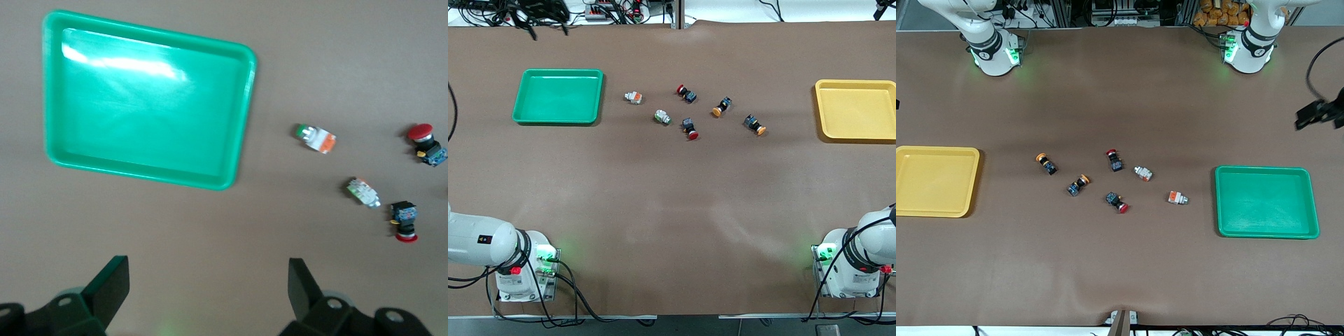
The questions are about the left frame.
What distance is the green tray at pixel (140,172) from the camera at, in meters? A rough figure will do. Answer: Looks like 0.50 meters.
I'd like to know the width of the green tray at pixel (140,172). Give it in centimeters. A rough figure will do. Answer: Around 34 centimeters, I'd say.
